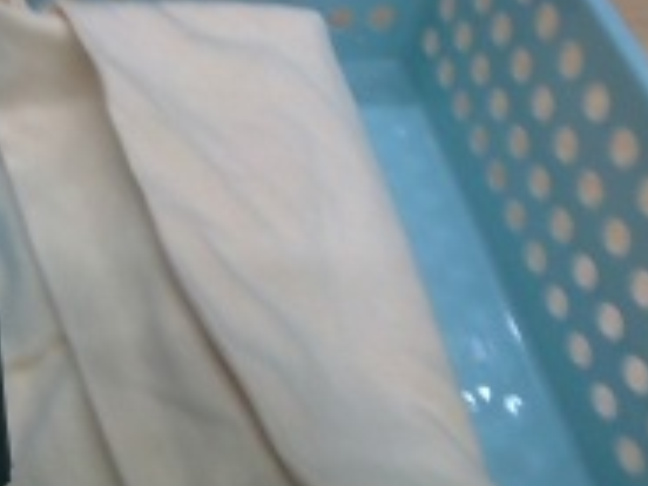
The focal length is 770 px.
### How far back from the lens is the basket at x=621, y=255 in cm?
About 19 centimetres

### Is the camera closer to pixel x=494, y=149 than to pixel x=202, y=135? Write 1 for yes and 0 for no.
0

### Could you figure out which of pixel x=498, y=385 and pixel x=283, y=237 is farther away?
Pixel x=498, y=385

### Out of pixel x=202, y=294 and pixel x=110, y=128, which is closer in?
Pixel x=202, y=294

